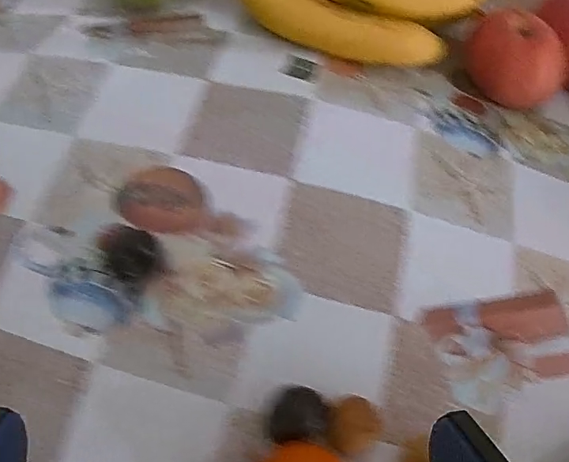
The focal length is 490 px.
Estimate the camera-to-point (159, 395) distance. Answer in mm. 206 millimetres or so.
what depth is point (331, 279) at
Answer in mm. Maybe 241 millimetres.
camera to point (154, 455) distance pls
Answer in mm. About 191 millimetres.
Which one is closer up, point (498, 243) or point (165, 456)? Point (165, 456) is the nearer one.
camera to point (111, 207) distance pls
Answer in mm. Roughly 251 millimetres.
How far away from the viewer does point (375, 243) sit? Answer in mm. It's about 252 millimetres away.
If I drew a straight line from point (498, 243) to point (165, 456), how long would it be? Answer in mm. approx 209 millimetres
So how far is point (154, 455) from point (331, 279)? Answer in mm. It comes to 119 millimetres.
